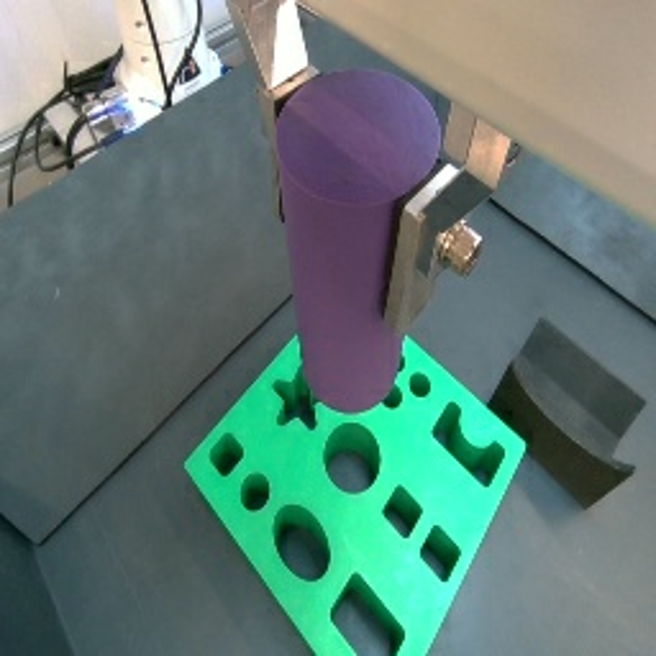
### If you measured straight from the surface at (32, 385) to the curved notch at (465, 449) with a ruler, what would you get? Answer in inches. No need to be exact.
16

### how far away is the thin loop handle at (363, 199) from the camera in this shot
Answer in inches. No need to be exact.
not found

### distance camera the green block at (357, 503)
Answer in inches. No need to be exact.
14

